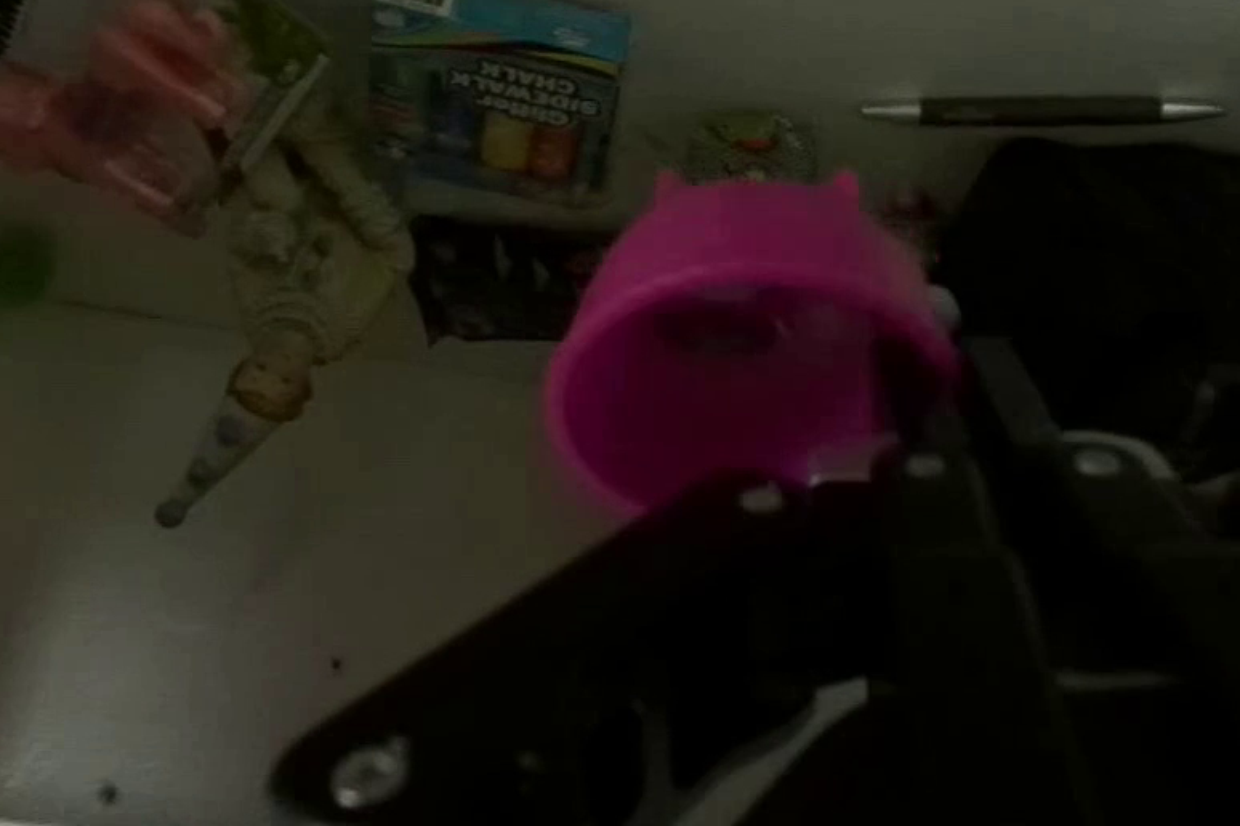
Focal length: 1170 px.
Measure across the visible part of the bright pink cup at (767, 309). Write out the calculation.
Physical span ~ 5.6 cm
Endpoints: (567, 453), (881, 228)
Apparent span = sqrt((881 - 567)**2 + (453 - 228)**2) = 386 px
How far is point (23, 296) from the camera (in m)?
0.631
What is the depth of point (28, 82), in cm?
45.2
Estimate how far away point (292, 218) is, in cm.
48.9
